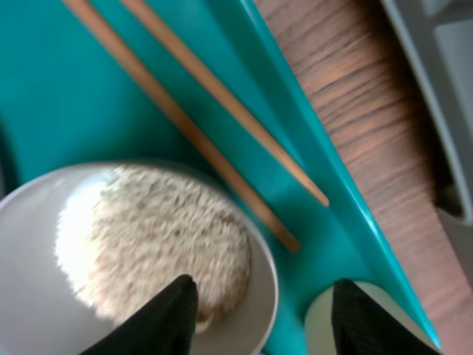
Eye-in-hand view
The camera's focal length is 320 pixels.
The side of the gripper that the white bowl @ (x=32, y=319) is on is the left.
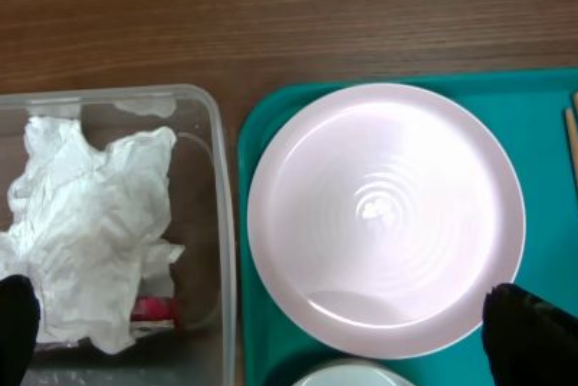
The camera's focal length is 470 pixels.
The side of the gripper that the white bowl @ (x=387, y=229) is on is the right.
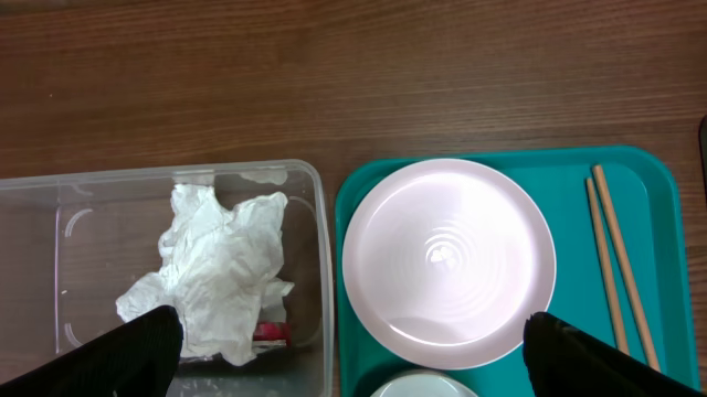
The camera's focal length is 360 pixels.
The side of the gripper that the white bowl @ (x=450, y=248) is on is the right.
